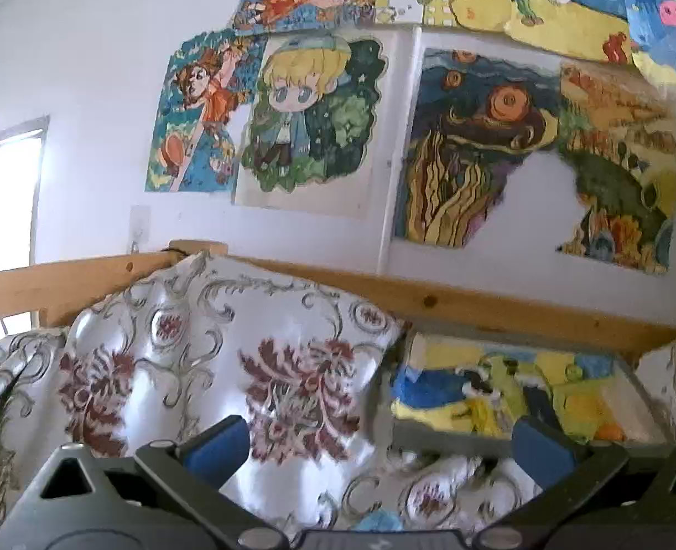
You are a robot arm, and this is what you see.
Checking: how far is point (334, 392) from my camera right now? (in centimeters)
45.1 centimeters

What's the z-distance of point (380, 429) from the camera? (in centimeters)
44.7 centimeters

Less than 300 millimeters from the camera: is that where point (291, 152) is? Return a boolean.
false

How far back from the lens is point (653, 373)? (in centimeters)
46.0 centimeters

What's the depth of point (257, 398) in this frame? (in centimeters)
40.6 centimeters

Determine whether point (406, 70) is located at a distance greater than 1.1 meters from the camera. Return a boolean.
false

